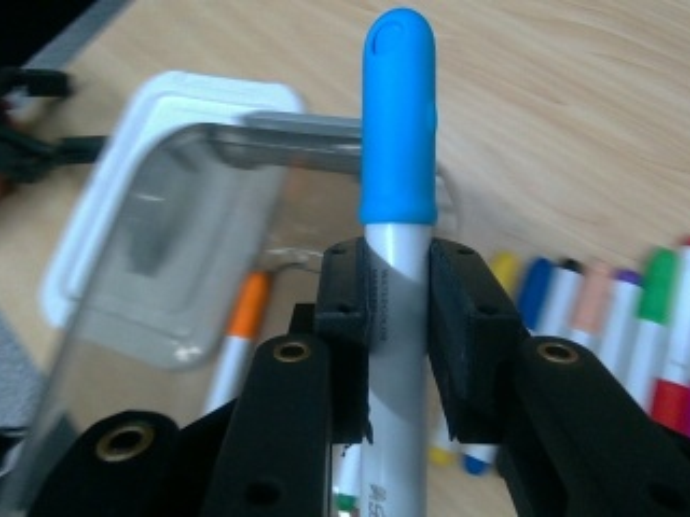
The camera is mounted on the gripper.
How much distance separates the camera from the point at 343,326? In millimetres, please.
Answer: 77 millimetres or so.
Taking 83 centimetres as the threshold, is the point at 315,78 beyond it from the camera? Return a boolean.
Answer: False
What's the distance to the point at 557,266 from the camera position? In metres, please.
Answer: The depth is 0.289 metres.
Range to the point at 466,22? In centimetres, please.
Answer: That's 37.6 centimetres.
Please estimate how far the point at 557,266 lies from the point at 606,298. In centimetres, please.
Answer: Best guess: 3.3 centimetres.
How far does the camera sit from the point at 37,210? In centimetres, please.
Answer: About 42.1 centimetres.
